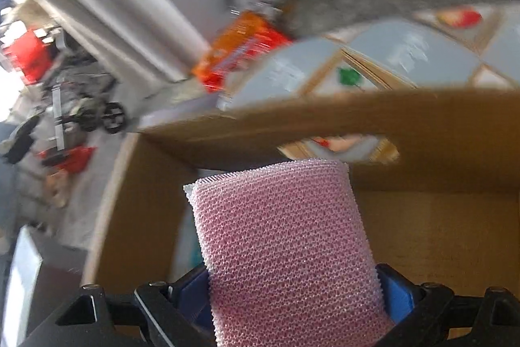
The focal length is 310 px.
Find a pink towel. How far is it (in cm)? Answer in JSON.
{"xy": [293, 280], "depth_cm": 12.0}
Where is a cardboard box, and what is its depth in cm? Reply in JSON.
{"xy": [496, 189], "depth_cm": 19.8}
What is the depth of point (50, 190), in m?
1.550
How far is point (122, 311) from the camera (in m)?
0.075
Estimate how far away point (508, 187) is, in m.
0.191
